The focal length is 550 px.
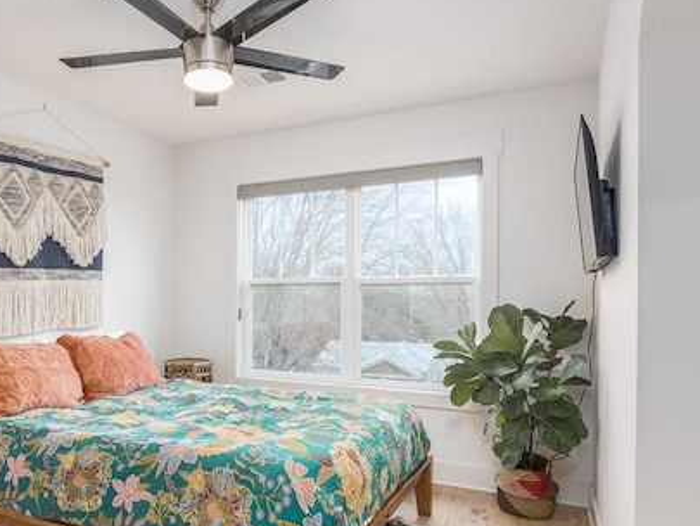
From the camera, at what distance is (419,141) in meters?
4.06

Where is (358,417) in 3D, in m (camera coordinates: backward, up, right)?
(-2.69, -0.76, 0.03)

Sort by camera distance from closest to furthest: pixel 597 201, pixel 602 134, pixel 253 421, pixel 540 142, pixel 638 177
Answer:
pixel 638 177 < pixel 597 201 < pixel 253 421 < pixel 602 134 < pixel 540 142

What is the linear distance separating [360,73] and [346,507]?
2.50 m

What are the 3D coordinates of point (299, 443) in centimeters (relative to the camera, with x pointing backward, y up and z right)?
(-212, -71, -20)

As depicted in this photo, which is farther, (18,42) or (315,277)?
(315,277)

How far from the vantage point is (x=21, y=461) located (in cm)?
219

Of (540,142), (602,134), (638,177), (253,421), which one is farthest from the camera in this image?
(540,142)

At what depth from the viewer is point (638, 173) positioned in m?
1.68

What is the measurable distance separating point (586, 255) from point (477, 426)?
1.43 m

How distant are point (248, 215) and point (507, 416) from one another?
8.39ft

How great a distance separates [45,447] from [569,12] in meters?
3.13

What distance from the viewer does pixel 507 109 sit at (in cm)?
388

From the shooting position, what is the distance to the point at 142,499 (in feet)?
6.36

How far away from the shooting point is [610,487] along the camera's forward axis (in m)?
2.39

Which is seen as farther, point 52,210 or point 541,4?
point 52,210

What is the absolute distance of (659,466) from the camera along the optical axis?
1.59 metres

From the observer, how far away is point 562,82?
12.3ft

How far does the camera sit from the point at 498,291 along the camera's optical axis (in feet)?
12.6

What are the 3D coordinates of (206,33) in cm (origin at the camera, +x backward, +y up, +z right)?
(-233, 95, -61)

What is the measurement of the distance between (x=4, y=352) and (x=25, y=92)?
1.72 meters

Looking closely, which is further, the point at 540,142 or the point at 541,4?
the point at 540,142

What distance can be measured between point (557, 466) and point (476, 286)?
125cm
